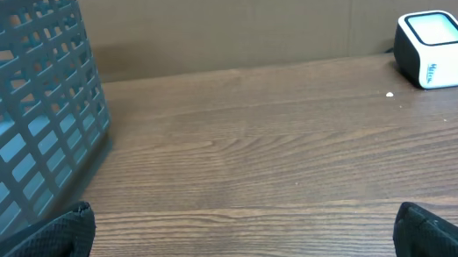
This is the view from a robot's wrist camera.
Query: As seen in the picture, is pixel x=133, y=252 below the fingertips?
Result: Yes.
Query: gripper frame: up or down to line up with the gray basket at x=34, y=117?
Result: You'd move down.
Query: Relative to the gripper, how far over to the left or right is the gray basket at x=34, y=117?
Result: Just about 193 mm left.
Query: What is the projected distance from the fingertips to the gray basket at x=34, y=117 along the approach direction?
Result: 167 mm along the approach axis.
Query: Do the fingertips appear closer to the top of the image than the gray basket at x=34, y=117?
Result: No.
